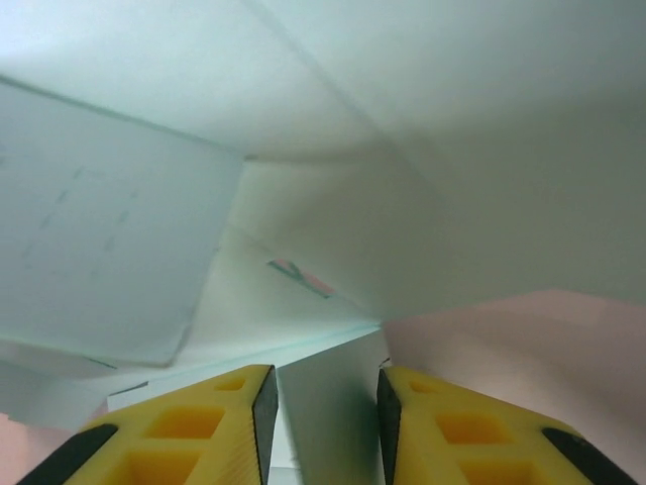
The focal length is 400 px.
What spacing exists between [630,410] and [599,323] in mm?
19

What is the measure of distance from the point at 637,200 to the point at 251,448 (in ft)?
0.308

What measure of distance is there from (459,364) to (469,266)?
0.089ft

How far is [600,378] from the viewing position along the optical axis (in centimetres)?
8.9

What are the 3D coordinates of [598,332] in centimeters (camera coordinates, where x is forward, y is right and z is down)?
(8.9, 6.3, 2.1)

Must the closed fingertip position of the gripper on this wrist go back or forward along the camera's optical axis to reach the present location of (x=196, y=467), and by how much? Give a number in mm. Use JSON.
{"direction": "back", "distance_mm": 40}

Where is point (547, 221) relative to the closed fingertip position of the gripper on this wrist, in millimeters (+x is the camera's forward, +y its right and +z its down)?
(1, 53, -39)

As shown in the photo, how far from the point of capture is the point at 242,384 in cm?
8.0

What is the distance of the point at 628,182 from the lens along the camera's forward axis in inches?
3.39

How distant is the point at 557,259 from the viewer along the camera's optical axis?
0.094 metres

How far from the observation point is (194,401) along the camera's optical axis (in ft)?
0.235

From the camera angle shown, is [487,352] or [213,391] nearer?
[213,391]

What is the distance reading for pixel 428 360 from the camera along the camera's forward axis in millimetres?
113

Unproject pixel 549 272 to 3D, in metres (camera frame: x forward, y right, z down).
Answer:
(0.095, 0.055, 0.007)

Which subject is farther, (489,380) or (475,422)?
(489,380)

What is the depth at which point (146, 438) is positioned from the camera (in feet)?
0.197

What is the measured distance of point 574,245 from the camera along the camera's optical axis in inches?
3.63

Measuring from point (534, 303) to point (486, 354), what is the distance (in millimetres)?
18

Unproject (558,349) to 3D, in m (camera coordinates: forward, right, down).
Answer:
(0.094, 0.057, 0.025)

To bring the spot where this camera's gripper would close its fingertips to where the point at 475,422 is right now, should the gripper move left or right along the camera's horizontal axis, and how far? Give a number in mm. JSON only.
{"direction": "right", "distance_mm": 26}

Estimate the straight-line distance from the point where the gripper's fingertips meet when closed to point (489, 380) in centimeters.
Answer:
4.4

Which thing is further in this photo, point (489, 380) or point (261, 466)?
point (489, 380)

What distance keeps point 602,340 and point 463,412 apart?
0.043m

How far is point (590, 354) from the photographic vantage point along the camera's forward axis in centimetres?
9.0
